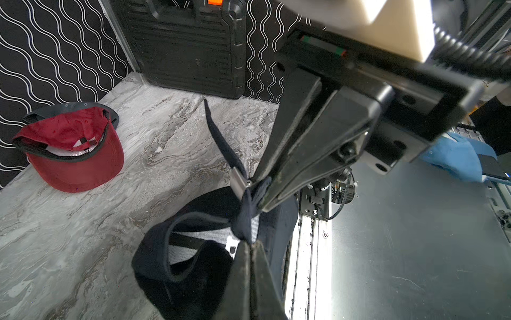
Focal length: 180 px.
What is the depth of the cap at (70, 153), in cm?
48.2
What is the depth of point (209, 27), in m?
0.476
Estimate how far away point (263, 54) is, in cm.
58.1
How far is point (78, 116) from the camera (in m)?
0.494
